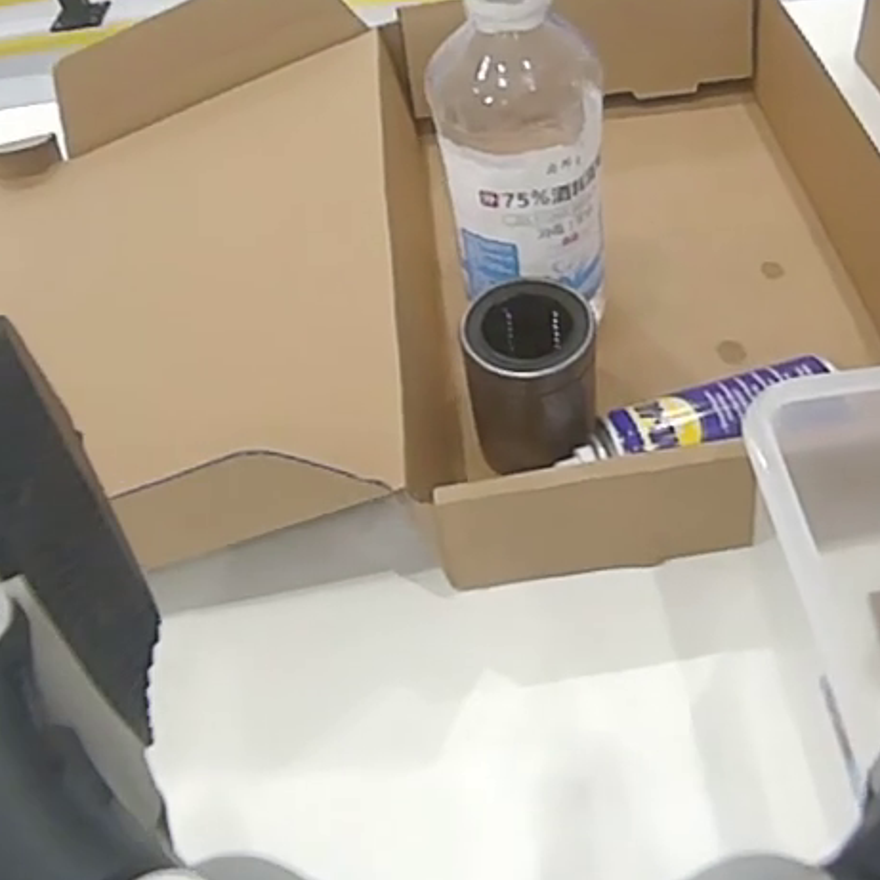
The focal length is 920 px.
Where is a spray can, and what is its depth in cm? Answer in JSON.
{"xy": [693, 411], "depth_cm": 34.2}
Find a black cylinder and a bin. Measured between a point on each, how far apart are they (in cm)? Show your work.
Black cylinder: pixel (529, 371), depth: about 32.6 cm
Bin: pixel (798, 428), depth: about 28.6 cm
Difference in the image plane: about 8.4 cm
Depth difference = 32.6 - 28.6 = 4.0 cm
Total distance = sqrt(difference in the image plane^2 + depth difference^2) = sqrt(8.4^2 + 4.0^2) = 9.3 cm
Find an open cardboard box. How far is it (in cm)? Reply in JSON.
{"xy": [701, 510], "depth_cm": 32.9}
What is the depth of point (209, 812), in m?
0.304
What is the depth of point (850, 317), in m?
0.421
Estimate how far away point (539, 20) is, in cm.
32.2
